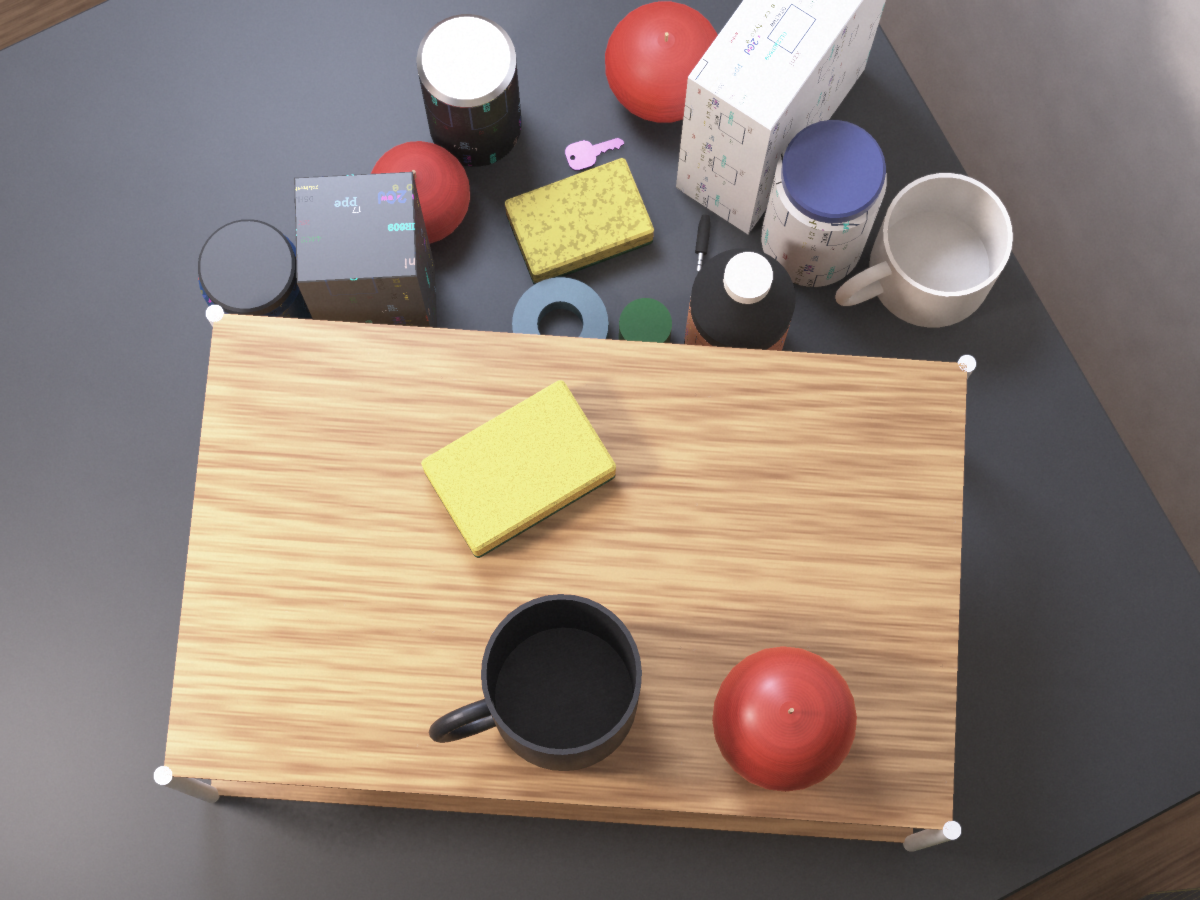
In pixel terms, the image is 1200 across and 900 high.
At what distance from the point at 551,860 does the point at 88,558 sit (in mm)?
377

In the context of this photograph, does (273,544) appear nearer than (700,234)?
Yes

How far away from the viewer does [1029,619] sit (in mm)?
1493

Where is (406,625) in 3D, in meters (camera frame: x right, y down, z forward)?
(-0.116, 0.105, 1.320)

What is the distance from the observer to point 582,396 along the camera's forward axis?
4.435ft

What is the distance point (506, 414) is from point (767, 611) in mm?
197

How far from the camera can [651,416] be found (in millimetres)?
1349

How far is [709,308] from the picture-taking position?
140.8cm

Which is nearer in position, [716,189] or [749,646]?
[749,646]

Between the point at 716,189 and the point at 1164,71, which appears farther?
the point at 1164,71

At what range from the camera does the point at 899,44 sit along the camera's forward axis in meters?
2.188

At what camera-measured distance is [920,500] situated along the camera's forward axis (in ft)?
4.390

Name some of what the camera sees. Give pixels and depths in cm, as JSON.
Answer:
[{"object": "box", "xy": [766, 95], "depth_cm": 135.9}]

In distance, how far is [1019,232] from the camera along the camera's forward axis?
2.118m

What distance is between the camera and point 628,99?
1525 mm

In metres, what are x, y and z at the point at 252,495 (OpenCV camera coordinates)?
(-0.212, 0.028, 1.337)

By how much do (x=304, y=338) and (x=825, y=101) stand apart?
0.401 meters

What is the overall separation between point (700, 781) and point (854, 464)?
215mm
